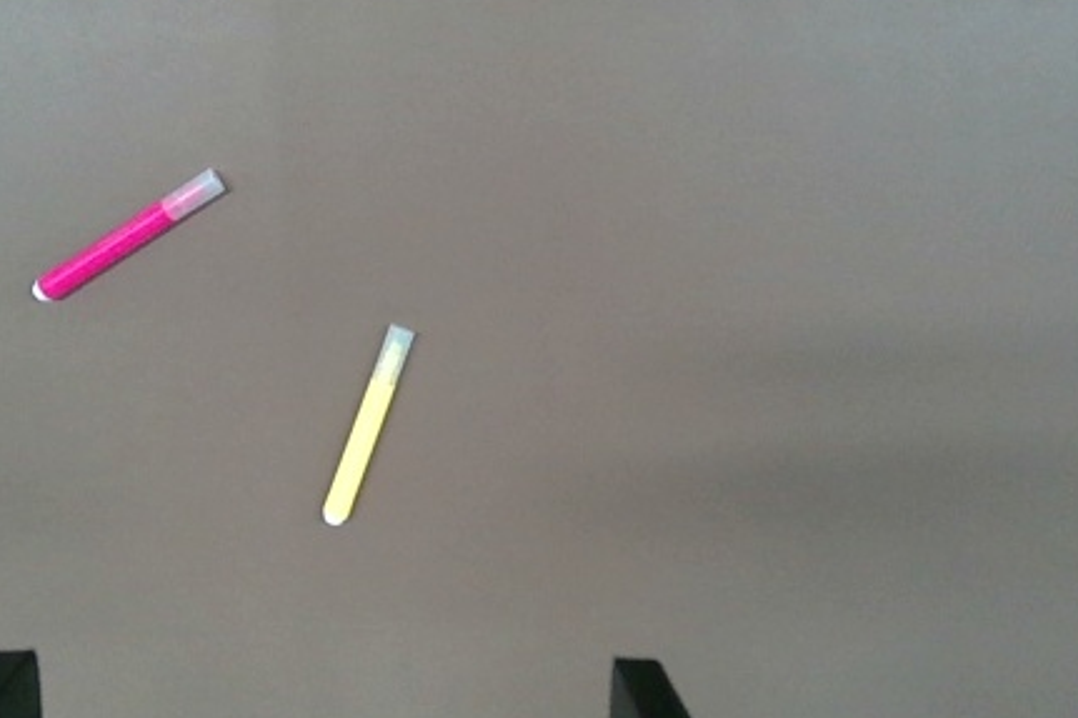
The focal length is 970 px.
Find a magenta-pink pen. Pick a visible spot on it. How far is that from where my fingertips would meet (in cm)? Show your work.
Where the fingertips would meet: pixel (335, 679), depth ≈ 16.4 cm
Magenta-pink pen: pixel (206, 186), depth ≈ 57.2 cm
Ahead = object depth − fingertip depth = 57.2 − 16.4 = 40.8 cm
Right of the fingertips ≈ -10.3 cm
Down from the fingertips ≈ -14.3 cm
Straight-line distance = √(ahead² + right² + down²) = √(40.8² + (-10.3)² + (-14.3)²) = 44.4 cm
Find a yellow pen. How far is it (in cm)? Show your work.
Pixel: (396, 348)
Edge pixels: (331, 524), (402, 329)
Size in the image = √((402 − 331)² + (524 − 329)²) = 208 px
True size ≈ 13.3 cm
Distance = focal length × true size / size in the image = 970 × 13.3 / 208 = 62.0 cm
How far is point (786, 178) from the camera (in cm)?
56.3
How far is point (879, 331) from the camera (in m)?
0.579
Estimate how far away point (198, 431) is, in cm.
60.9
